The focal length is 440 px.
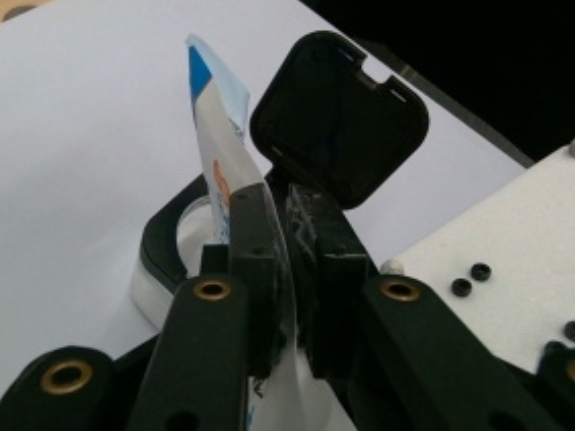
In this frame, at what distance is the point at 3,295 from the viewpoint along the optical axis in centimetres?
23.6

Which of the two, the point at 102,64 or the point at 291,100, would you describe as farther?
the point at 102,64

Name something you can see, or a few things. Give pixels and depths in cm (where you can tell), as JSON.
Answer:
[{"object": "white pouch", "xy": [214, 125]}, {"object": "open black flip lid", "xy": [338, 118], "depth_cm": 21.5}]

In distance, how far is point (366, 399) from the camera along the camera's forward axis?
0.253 feet

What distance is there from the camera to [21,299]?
23.9 cm

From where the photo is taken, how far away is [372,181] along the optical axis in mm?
223

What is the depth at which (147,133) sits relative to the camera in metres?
0.33

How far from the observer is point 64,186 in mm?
281

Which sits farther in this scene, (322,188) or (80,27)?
(80,27)

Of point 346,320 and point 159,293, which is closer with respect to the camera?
point 346,320

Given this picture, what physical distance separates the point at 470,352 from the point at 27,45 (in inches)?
14.80

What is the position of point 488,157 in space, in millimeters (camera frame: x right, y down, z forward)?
(197, -58, 464)

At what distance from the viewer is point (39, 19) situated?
0.34m

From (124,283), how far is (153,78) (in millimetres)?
178

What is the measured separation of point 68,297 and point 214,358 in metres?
0.23

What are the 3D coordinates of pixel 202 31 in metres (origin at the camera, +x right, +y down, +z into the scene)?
(-0.079, -0.170, 0.400)

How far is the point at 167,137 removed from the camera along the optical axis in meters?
0.33

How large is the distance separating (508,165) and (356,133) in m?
0.32
